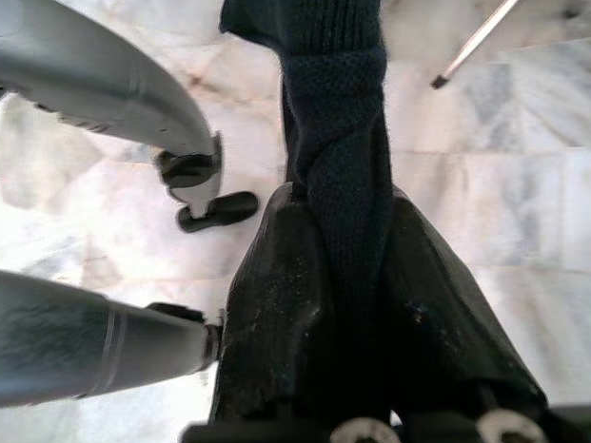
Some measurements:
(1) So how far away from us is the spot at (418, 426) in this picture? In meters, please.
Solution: 0.068
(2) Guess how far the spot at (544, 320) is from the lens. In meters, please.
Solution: 0.815
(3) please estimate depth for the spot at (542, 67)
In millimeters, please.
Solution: 947
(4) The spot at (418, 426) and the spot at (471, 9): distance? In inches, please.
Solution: 46.9
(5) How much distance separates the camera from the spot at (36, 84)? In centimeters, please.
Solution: 31.1
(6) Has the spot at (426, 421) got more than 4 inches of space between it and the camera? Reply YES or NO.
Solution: NO
